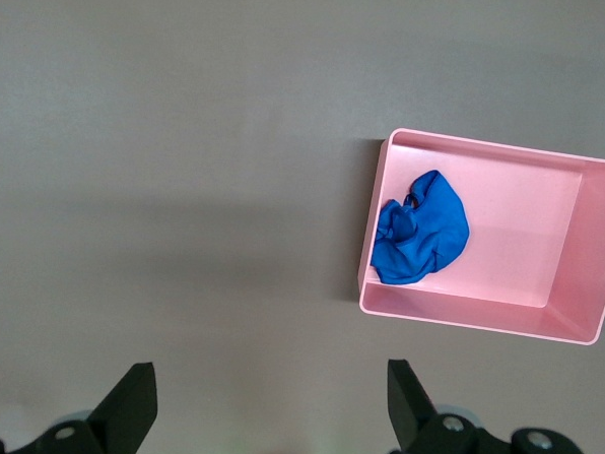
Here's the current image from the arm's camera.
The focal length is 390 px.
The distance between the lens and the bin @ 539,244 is 60.5 cm.
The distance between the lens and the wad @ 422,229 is 57.8 cm.
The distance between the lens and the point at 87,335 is 64.9 cm.
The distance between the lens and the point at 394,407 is 13.9 cm.
